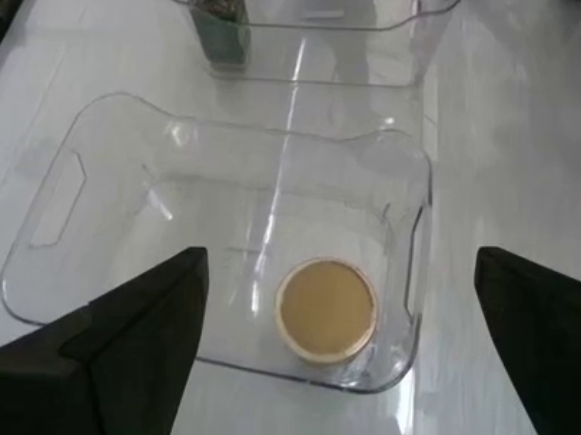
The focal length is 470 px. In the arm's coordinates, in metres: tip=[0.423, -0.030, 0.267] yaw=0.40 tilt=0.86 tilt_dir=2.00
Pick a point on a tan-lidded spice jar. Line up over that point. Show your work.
Tan-lidded spice jar: at (326, 308)
Going straight down, the gripper lands at: (330, 366)
Error right in the image ≈ -0.001 m
Error up in the image ≈ 0.030 m
Image right, in the arm's axes = (cos(yaw), sin(yaw)) = (cos(0.40), sin(0.40)) = (0.921, 0.389)
Image up, in the arm's axes = (-sin(yaw), cos(yaw)) = (-0.389, 0.921)
Move = error right · image right + error up · image up = -0.001 · (0.921, 0.389) + 0.030 · (-0.389, 0.921) = (-0.013, 0.027) m
Goal = tip + move = (0.423, -0.030) + (-0.013, 0.027) = (0.410, -0.003) m
Distance to move = √((-0.013)² + 0.027²) = 0.030 m
Lined up before moving (within 0.02 m)? 0.030 ≥ 0.02, so no
